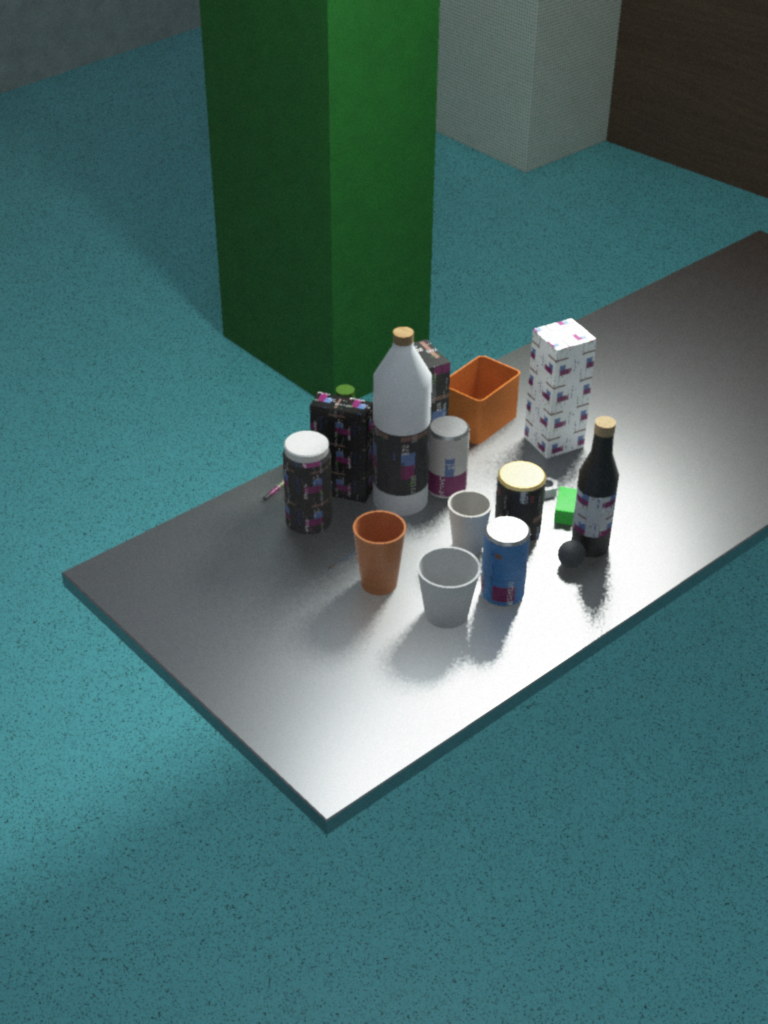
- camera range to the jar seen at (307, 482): 215 cm
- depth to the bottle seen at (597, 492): 211 cm
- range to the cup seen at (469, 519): 213 cm
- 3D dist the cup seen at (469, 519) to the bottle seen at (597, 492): 19 cm
